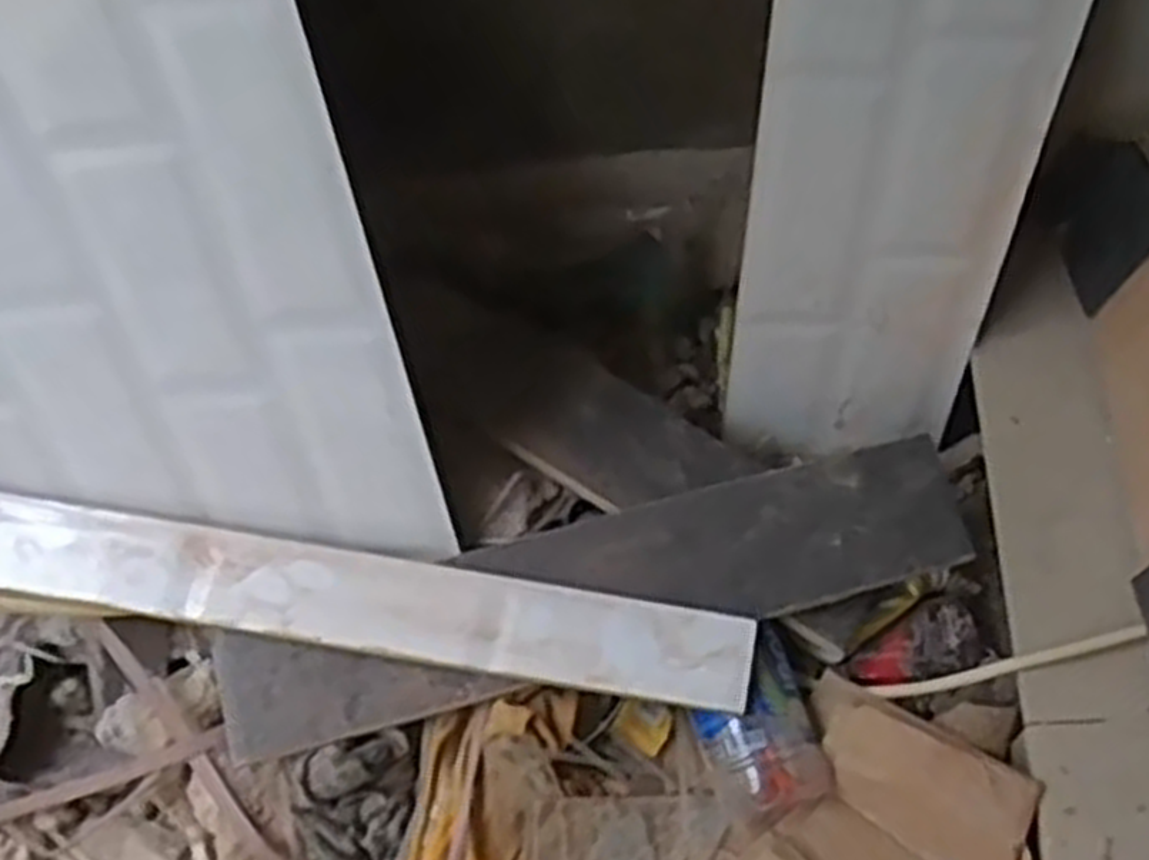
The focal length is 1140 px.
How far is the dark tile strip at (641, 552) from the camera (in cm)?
60.6
